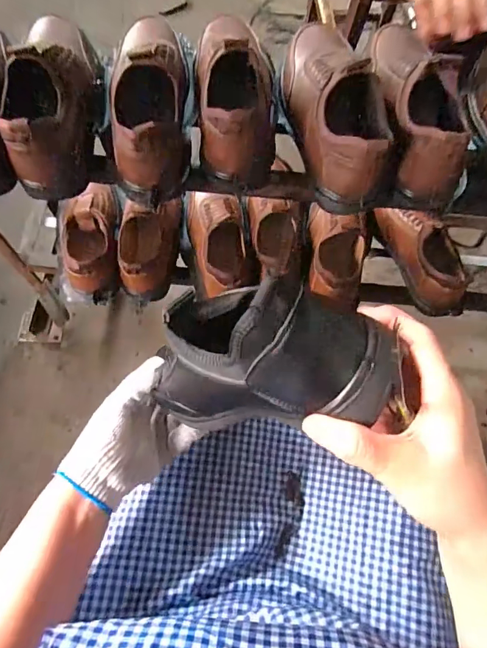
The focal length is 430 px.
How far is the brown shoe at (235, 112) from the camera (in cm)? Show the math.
Edge pixels: (235, 16), (235, 185)
Real size across the view ≈ 20.2 cm
Apparent size = 185 − 16 = 169 px
Distance = focal length × real size / apparent size = 430 × 20.2 / 169 = 51.4 cm
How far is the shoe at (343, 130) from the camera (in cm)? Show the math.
Edge pixels: (302, 25), (371, 202)
Real size across the view ≈ 22.5 cm
Apparent size = √((371 − 302)² + (202 − 25)²) = 190 px
Distance = focal length × real size / apparent size = 430 × 22.5 / 190 = 50.9 cm
